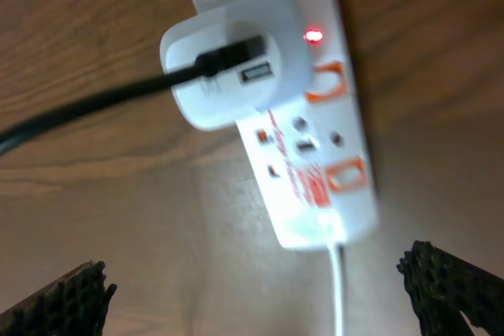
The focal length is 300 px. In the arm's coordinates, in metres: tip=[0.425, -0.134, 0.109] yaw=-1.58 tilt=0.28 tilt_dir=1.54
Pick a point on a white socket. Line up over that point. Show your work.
White socket: pixel (316, 140)
Going straight down, the gripper lands at: (286, 163)
Error right in the image: about 0.015 m
Error up in the image: about 0.015 m
Image right, in the arm's axes = (cos(yaw), sin(yaw)) = (cos(-1.58), sin(-1.58)) = (-0.009, -1.000)
Image up, in the arm's axes = (-sin(yaw), cos(yaw)) = (1.000, -0.009)
Move = error right * image right + error up * image up = 0.015 * (-0.009, -1.000) + 0.015 * (1.000, -0.009) = (0.015, -0.015) m
Goal = tip + move = (0.425, -0.134) + (0.015, -0.015) = (0.440, -0.149) m
Distance to move = sqrt(0.015^2 + (-0.015)^2) = 0.021 m
Lined up to begin with (within 0.02 m)? 0.021 >= 0.02, so no
